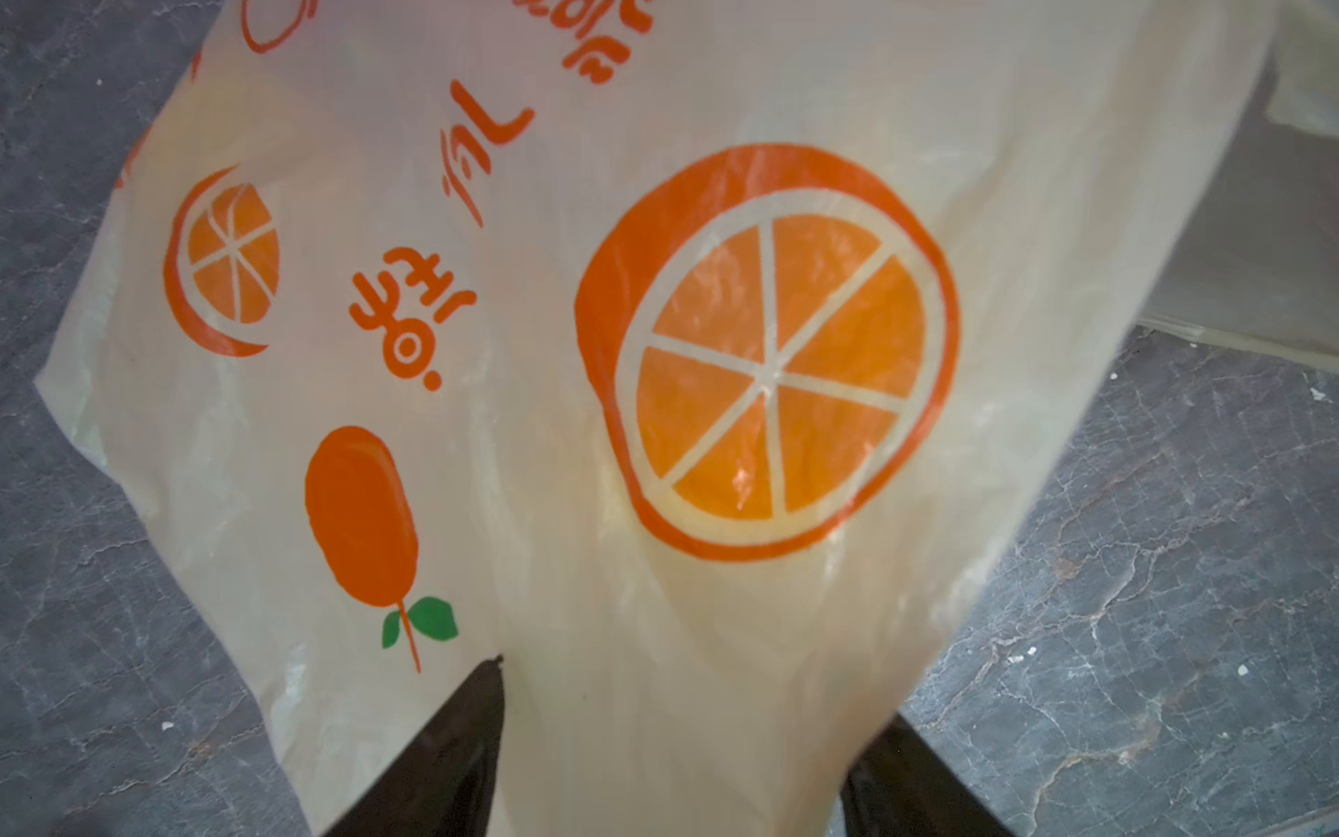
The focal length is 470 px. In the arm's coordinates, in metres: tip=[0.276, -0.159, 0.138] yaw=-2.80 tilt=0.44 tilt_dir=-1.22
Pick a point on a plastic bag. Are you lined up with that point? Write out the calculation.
Plastic bag: pixel (397, 381)
Where the gripper would land: (664, 521)
Error right in the picture ~ -0.059 m
Error up in the picture ~ 0.058 m
Picture right, in the arm's axes = (cos(yaw), sin(yaw)) = (cos(-2.80), sin(-2.80)) = (-0.942, -0.335)
Picture up, in the arm's axes = (-sin(yaw), cos(yaw)) = (0.335, -0.942)
Move = error right * picture right + error up * picture up = -0.059 * (-0.942, -0.335) + 0.058 * (0.335, -0.942) = (0.075, -0.035) m
Goal = tip + move = (0.276, -0.159) + (0.075, -0.035) = (0.351, -0.194) m
Distance to move = sqrt(0.075**2 + (-0.035)**2) = 0.083 m
Lined up (within 0.02 m)? 0.083 >= 0.02, so no
